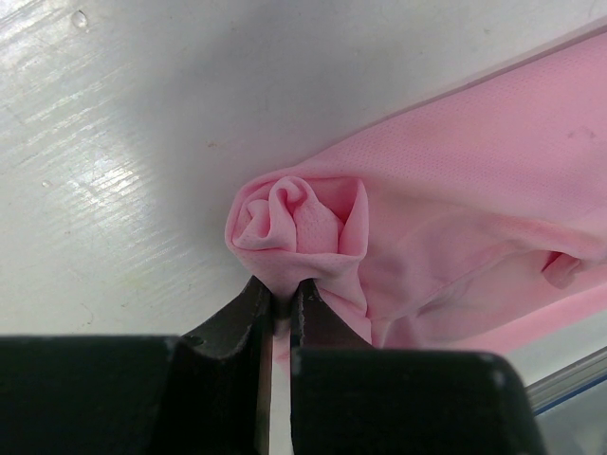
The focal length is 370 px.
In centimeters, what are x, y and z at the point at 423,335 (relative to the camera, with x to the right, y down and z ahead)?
(7.1, 6.2, 21.7)

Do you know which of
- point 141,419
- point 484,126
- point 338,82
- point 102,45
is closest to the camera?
point 141,419

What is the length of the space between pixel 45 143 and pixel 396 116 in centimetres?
11.1

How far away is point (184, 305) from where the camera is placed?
15.8cm

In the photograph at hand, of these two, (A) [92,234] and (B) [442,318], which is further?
(B) [442,318]

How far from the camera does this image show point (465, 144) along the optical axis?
0.142 m

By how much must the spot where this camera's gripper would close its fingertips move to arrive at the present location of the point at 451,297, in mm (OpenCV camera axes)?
(85, 18, 47)

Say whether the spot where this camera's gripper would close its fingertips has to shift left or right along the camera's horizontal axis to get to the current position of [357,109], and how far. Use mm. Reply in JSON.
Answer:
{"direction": "right", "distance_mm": 25}

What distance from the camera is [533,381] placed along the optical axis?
343 mm

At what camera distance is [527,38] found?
128mm

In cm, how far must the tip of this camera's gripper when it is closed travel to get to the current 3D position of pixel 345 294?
2.8

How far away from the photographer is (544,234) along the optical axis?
6.88 inches

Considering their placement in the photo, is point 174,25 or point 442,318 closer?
point 174,25

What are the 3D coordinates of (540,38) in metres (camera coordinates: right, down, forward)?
(0.084, -0.068, 0.129)

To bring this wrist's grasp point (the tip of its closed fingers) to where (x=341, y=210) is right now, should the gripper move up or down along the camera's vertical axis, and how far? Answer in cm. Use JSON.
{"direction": "up", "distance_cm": 2.5}

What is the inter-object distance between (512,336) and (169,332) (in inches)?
8.62

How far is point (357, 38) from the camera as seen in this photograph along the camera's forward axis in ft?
0.366

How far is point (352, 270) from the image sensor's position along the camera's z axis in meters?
0.144

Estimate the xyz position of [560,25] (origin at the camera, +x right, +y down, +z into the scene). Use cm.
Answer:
(9.0, -7.2, 12.8)

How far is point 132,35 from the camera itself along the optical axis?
95 mm

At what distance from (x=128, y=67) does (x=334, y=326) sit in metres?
0.086

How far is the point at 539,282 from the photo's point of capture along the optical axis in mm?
209

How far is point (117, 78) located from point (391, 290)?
0.140 m

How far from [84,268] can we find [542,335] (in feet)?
0.905

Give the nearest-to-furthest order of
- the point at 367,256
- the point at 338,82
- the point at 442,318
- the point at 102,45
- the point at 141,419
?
the point at 141,419, the point at 102,45, the point at 338,82, the point at 367,256, the point at 442,318

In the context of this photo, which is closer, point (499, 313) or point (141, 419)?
point (141, 419)

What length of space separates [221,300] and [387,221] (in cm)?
7.9
